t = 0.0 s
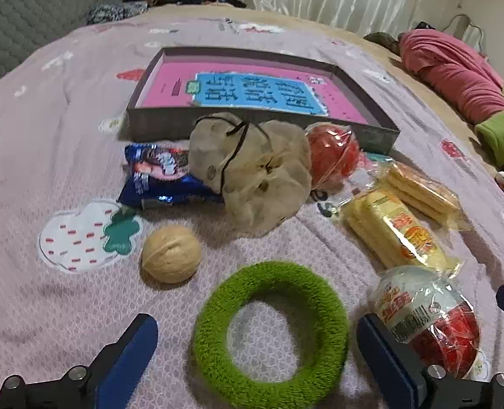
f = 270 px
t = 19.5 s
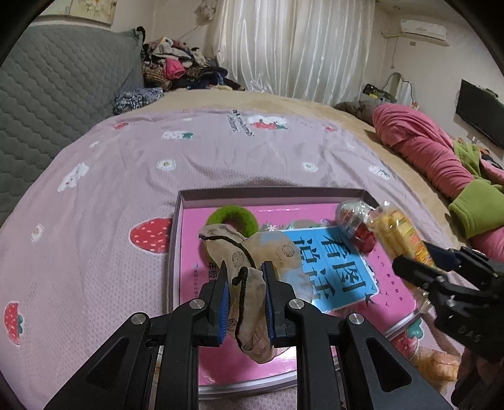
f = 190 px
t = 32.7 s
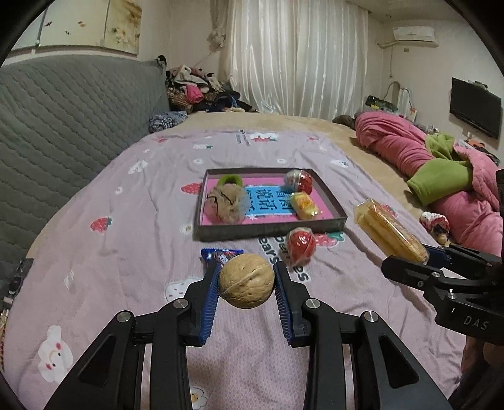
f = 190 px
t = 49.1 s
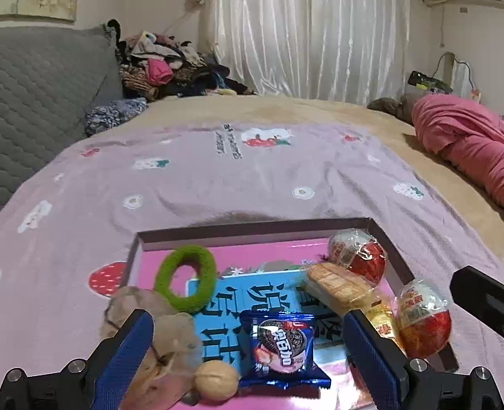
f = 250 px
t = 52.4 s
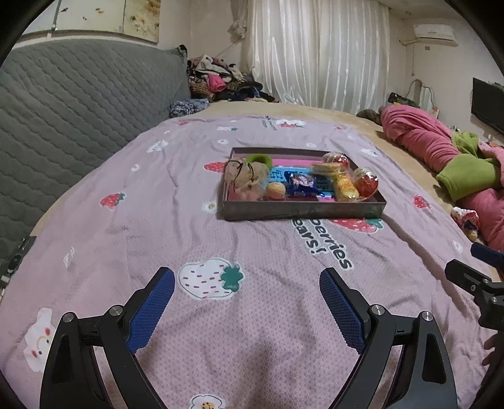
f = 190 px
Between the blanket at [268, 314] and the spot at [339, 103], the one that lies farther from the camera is the spot at [339, 103].
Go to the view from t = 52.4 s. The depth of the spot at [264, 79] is two hundred four centimetres.
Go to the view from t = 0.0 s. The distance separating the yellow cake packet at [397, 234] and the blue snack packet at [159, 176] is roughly sixteen centimetres.
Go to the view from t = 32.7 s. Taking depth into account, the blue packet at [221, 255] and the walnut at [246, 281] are twenty-one centimetres apart.
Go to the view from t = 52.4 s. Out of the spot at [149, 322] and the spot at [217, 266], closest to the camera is the spot at [149, 322].
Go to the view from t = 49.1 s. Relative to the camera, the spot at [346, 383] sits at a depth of sixteen centimetres.
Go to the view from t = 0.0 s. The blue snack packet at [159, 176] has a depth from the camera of sixteen centimetres.
